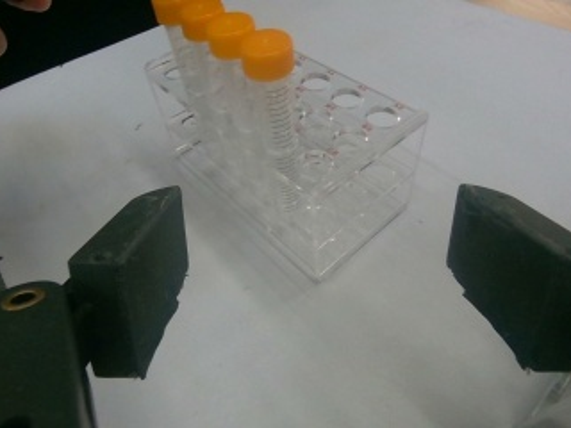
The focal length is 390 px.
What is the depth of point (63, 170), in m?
0.29
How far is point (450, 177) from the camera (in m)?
0.26
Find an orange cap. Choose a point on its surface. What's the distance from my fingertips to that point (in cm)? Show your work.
Where the fingertips would meet: pixel (321, 236), depth ~ 11.2 cm
Orange cap: pixel (268, 43), depth ~ 14.7 cm
Forward = object depth - fingertip depth = 14.7 - 11.2 = 3.5 cm
Right of the fingertips ~ -1.7 cm
Down from the fingertips ~ -7.1 cm
Straight-line distance = sqrt(forward**2 + right**2 + down**2) = sqrt(3.5**2 + (-1.7)**2 + (-7.1)**2) = 8.1 cm
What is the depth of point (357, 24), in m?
0.41
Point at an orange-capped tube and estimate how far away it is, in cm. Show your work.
Pixel: (231, 25)
Edges: (207, 36), (245, 36)
Size in the image = 245 - 207 = 38 px
True size ~ 1.6 cm
Depth = focal length * true size / size in the image = 390 * 1.6 / 38 = 16.4 cm
